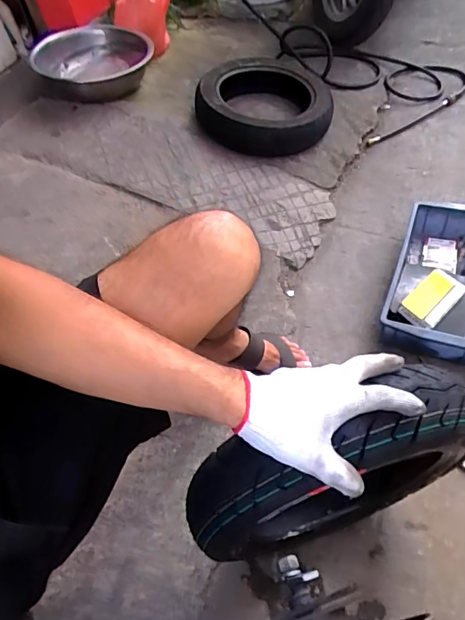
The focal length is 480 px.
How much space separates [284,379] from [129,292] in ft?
0.570

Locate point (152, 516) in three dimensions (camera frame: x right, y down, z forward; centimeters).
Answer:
(-13.1, 33.8, 78.4)

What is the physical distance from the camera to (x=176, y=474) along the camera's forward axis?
2.718 feet

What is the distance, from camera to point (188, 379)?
0.418 m

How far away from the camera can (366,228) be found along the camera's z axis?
1220 mm

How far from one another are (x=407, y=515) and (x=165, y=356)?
1.867 feet

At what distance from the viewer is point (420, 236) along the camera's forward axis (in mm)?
1127

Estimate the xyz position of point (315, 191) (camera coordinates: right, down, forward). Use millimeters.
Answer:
(222, -317, 1278)

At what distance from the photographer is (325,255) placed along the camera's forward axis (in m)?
1.171

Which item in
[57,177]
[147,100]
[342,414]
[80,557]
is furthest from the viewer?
[147,100]

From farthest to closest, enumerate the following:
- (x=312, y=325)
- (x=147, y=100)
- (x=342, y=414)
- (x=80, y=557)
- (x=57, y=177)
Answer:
(x=147, y=100) > (x=57, y=177) > (x=312, y=325) > (x=80, y=557) > (x=342, y=414)

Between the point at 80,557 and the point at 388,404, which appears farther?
the point at 80,557

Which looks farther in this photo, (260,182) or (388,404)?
(260,182)

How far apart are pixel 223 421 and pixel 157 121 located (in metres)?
1.181

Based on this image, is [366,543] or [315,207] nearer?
[366,543]

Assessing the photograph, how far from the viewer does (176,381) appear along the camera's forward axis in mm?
418

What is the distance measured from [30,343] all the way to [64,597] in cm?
51.4

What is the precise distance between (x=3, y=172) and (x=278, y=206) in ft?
2.422

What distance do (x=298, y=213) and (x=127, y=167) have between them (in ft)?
1.531

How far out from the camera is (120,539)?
2.495ft

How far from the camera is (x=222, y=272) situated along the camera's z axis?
1.516 ft

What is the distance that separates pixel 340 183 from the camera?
1310mm

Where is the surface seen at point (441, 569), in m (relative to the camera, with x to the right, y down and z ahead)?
(0.312, 0.387, 0.715)
